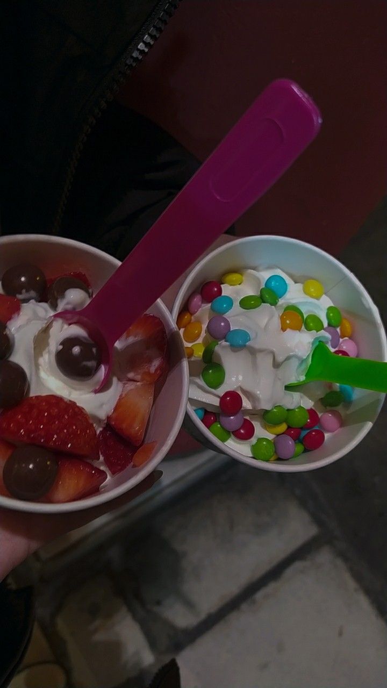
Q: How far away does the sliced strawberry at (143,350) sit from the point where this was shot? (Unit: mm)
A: 291 mm
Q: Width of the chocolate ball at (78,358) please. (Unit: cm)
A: 1.7 cm
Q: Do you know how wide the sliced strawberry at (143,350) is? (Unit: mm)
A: 20 mm
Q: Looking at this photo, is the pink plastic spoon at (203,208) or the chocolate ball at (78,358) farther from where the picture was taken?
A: the chocolate ball
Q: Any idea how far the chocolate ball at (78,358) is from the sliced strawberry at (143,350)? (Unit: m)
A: 0.032 m
